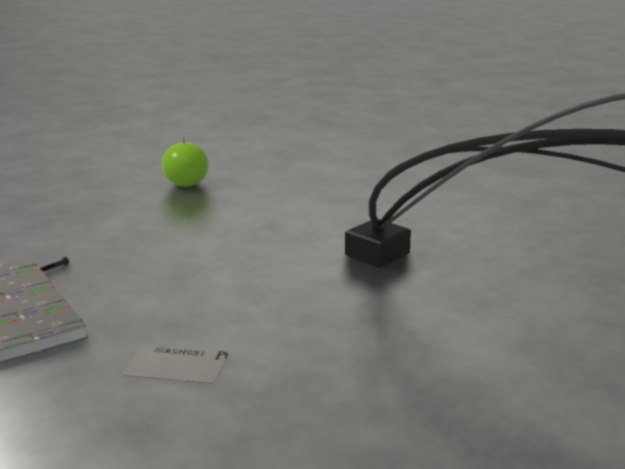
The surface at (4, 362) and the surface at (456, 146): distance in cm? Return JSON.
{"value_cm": 47.1}
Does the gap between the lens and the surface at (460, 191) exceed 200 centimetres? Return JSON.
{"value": false}
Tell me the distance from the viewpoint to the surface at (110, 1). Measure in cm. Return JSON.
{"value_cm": 301.3}
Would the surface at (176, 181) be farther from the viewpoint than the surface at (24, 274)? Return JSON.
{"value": true}
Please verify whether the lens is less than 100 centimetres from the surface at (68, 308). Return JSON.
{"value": true}
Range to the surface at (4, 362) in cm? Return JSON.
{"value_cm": 78.7}
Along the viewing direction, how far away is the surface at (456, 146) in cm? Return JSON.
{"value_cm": 81.7}
